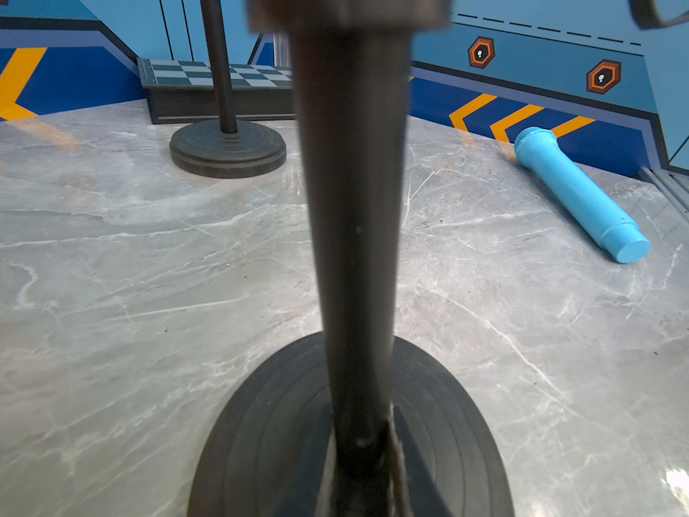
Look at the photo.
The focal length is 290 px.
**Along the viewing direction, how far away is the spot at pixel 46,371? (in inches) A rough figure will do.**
Depth: 5 inches.

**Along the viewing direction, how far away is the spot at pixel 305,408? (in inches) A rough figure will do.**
Depth: 4 inches.

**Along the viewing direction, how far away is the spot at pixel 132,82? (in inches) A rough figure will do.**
Depth: 17 inches.

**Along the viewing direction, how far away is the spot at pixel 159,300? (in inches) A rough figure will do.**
Depth: 7 inches.

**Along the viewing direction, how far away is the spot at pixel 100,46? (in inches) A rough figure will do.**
Depth: 16 inches.

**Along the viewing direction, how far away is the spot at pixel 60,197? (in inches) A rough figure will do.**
Depth: 9 inches.

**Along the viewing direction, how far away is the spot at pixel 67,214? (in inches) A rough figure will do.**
The spot at pixel 67,214 sits about 9 inches away.

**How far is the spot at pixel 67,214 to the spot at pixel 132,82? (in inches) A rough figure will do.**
13 inches

